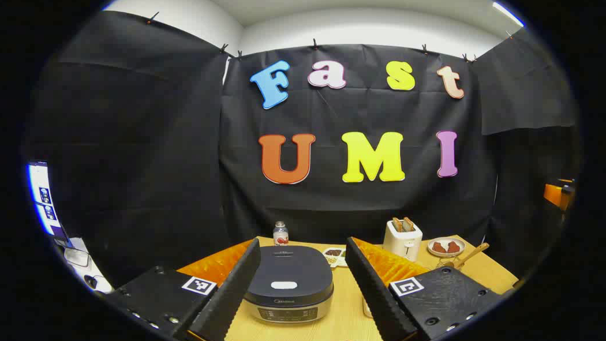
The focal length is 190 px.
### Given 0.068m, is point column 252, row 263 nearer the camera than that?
No

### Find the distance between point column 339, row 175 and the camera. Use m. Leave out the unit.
0.935

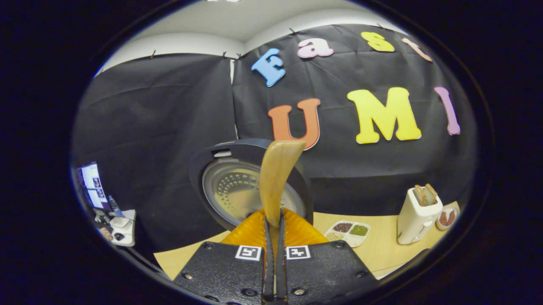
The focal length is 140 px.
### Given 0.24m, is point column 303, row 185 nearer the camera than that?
Yes

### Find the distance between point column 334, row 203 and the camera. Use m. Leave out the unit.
0.592

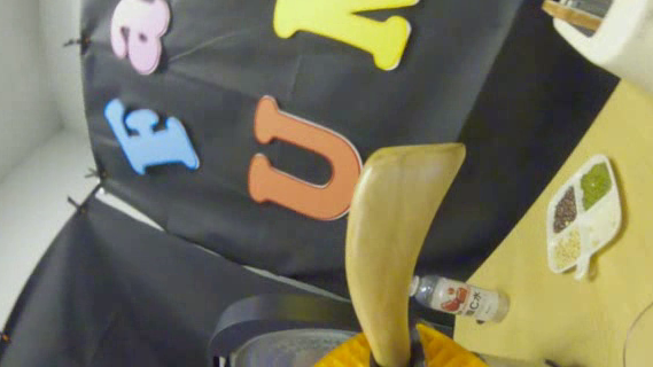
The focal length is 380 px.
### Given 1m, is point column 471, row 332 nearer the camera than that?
Yes

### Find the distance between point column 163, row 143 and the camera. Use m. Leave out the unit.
0.918

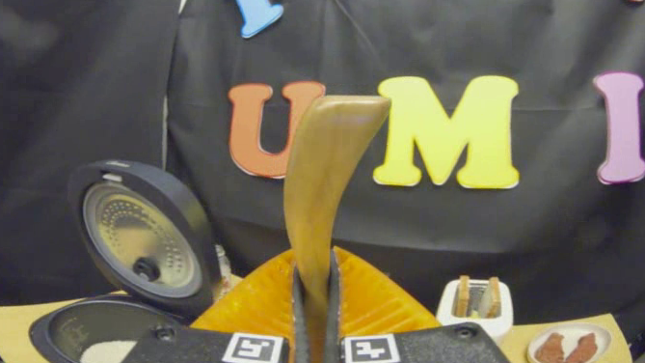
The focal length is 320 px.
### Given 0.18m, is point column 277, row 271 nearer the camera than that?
Yes

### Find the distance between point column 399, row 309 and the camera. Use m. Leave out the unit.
0.089

